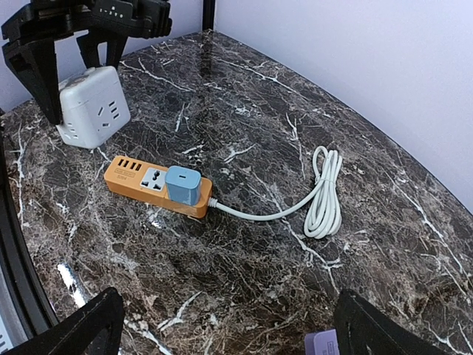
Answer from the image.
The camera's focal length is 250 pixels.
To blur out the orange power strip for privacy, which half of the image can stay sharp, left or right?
right
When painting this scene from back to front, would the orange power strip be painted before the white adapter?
yes
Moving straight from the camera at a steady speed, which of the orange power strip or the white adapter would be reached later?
the orange power strip
